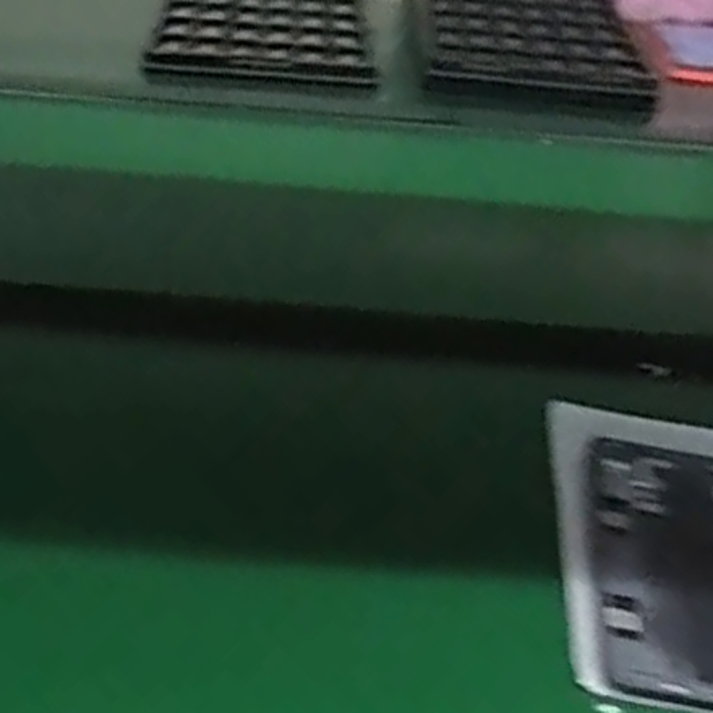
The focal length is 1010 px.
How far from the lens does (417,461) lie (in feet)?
2.425

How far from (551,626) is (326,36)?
2.414 ft

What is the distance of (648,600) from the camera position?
50.8cm

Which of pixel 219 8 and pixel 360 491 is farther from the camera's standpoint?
pixel 219 8

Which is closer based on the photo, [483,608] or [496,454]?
[483,608]

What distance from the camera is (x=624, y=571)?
1.712ft

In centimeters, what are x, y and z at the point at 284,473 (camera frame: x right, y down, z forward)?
(-5.4, 8.7, 74.7)

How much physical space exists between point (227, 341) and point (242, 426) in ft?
0.233

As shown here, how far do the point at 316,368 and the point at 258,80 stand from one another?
1.224ft

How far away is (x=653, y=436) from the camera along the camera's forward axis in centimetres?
60.4

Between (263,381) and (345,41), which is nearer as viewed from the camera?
(263,381)

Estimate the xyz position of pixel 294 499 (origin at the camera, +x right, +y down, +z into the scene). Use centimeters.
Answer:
(-4.7, 10.8, 75.4)

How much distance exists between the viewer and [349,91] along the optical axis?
972 mm

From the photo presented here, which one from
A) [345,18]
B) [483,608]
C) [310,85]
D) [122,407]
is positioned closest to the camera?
[483,608]

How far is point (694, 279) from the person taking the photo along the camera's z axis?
126.8 centimetres

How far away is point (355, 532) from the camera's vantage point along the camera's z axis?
758 millimetres

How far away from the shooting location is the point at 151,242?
2.897 ft

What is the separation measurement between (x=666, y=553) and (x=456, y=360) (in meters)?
0.219

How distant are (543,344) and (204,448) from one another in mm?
251

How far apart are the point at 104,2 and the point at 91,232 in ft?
1.881

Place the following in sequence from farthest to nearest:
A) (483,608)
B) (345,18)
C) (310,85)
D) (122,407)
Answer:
(345,18) > (310,85) > (122,407) > (483,608)

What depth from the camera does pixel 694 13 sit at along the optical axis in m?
1.227

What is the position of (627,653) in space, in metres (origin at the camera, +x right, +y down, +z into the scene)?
(0.126, 0.139, 0.480)
